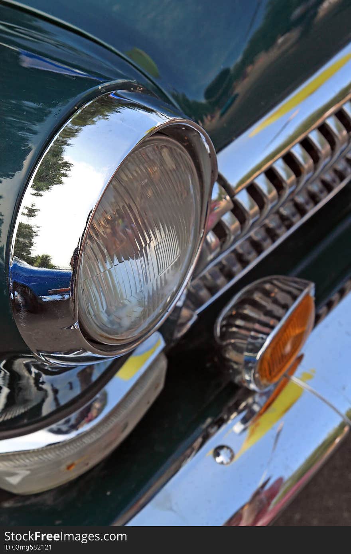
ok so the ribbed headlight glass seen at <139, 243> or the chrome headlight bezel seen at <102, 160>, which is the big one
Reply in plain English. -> The chrome headlight bezel, in real size.
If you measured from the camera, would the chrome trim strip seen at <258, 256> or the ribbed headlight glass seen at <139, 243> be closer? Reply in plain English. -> The ribbed headlight glass, it seems.
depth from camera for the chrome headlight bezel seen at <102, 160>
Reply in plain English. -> The depth is 23.0 inches.
